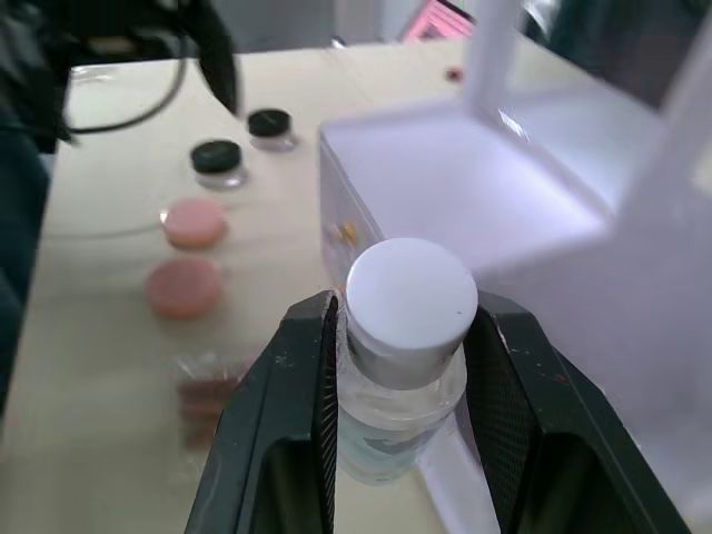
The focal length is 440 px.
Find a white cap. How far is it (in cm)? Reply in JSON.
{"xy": [412, 294], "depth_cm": 7.7}
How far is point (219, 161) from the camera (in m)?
0.44
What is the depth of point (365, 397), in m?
0.09
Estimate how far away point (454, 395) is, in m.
0.09
